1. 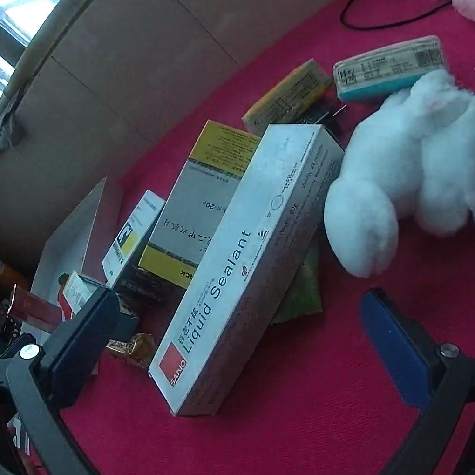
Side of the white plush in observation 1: right.
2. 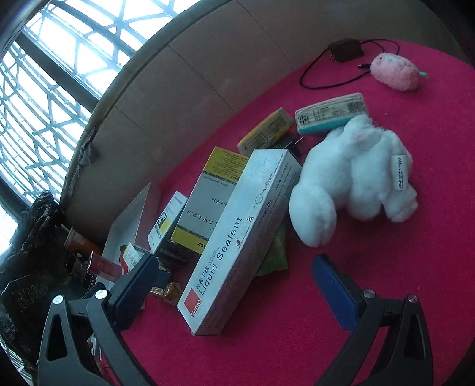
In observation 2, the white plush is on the right.
